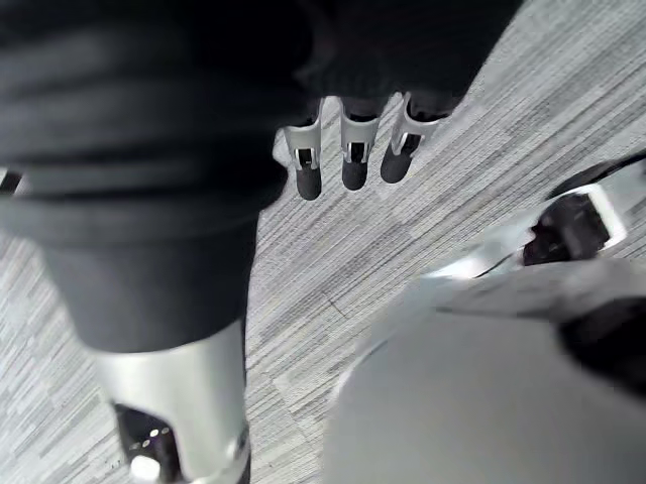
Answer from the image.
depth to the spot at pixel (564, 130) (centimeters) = 48.2
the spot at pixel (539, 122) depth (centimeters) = 49.6
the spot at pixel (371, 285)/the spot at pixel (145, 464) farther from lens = spot at pixel (371, 285)
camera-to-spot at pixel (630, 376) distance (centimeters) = 8.3
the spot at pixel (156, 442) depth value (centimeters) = 6.0
